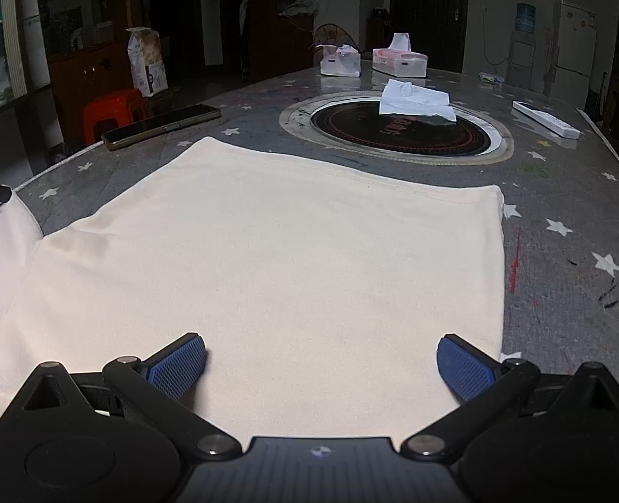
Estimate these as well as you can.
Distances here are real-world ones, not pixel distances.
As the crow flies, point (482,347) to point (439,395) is 3.6 cm.
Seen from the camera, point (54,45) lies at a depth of 143.1 cm.
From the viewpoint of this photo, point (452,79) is 74.5 cm away.
